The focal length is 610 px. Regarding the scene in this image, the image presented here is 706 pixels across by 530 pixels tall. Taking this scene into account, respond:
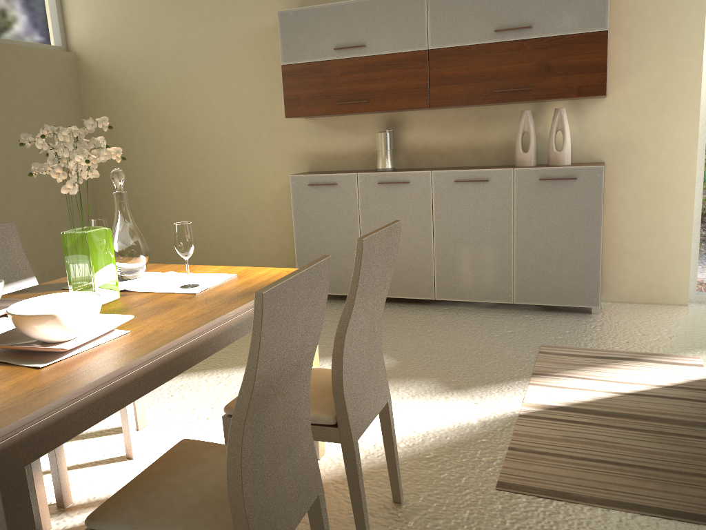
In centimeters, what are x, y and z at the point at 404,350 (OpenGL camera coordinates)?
(31, -52, -373)

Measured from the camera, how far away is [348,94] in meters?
4.53

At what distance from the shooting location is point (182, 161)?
561 cm

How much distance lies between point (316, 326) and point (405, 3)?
3431mm

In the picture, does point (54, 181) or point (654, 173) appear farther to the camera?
point (54, 181)

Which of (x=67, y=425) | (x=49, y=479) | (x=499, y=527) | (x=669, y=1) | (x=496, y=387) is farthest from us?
(x=669, y=1)

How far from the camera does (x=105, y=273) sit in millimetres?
2024

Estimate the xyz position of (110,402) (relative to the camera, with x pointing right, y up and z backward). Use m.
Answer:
(-0.56, -0.32, -1.42)

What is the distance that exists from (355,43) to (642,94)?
2015 mm

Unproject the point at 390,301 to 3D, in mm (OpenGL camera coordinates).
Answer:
(297, -286, -4837)

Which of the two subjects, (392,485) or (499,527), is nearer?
(499,527)

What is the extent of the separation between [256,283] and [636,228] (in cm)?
316

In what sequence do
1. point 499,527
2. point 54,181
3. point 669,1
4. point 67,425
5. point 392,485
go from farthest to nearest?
point 54,181
point 669,1
point 392,485
point 499,527
point 67,425

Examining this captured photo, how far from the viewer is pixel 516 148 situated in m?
4.31

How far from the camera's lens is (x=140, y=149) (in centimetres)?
576

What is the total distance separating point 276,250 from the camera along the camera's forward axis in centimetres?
544

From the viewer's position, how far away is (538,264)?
4.28 metres

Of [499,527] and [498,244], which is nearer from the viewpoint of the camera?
[499,527]

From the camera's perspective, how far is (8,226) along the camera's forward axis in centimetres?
256

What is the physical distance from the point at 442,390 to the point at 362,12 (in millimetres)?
2764

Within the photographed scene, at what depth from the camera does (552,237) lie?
4.21 meters

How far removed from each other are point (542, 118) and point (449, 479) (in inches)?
117

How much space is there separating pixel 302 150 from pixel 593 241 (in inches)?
95.5
